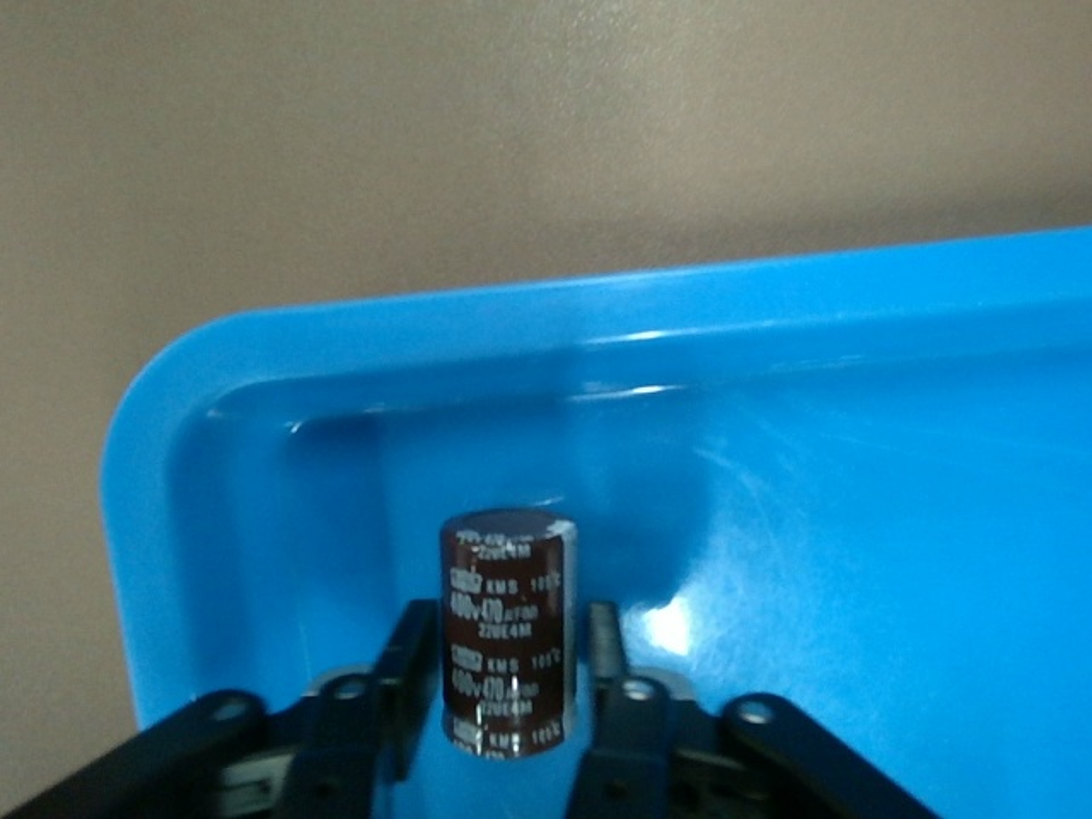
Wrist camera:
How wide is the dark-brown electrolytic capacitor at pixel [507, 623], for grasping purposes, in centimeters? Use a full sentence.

Measured across, the dark-brown electrolytic capacitor at pixel [507, 623] comes to 2.7 centimeters.

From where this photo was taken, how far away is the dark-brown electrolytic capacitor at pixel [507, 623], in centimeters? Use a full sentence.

The distance between the lens and the dark-brown electrolytic capacitor at pixel [507, 623] is 12.7 centimeters.

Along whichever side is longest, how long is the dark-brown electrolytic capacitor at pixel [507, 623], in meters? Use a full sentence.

The real-world length of the dark-brown electrolytic capacitor at pixel [507, 623] comes to approximately 0.049 meters.

